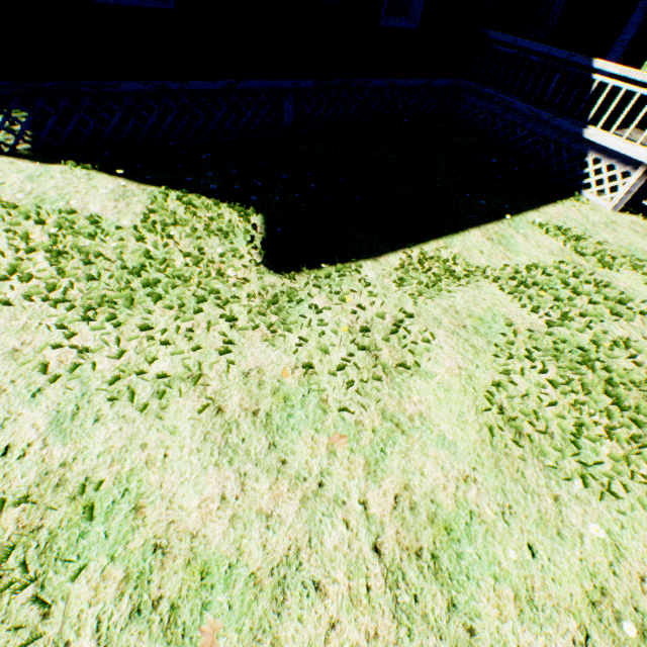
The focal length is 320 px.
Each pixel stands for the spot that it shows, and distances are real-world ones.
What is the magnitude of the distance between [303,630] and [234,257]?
3.43 meters

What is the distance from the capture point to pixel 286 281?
389 centimetres

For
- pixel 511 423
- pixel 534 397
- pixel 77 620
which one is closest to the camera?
pixel 77 620

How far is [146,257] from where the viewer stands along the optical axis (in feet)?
11.9

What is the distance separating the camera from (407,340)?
3.52m

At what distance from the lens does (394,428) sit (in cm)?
271

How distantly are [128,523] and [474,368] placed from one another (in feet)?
10.1

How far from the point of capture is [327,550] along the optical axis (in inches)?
82.9

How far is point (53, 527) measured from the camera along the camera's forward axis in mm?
2018

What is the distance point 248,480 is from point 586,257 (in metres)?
5.51

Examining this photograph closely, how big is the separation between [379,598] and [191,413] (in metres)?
1.81

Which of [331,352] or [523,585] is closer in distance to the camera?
[523,585]

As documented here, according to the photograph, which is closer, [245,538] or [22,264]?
[245,538]

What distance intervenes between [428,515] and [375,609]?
0.67 metres

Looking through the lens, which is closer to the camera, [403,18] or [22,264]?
[22,264]

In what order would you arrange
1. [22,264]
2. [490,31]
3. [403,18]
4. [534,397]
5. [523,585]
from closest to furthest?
[523,585] < [534,397] < [22,264] < [490,31] < [403,18]

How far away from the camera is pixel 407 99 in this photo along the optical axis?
8164 millimetres

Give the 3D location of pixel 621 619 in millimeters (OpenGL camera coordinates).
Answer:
(1916, -1903, -2082)

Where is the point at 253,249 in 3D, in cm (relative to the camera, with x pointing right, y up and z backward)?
(-90, 95, -416)

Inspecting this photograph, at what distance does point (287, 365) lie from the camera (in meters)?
3.00

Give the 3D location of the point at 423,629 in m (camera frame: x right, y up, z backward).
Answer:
(0.59, -1.82, -1.93)

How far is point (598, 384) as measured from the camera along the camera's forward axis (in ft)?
10.4

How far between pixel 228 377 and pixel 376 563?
1734mm
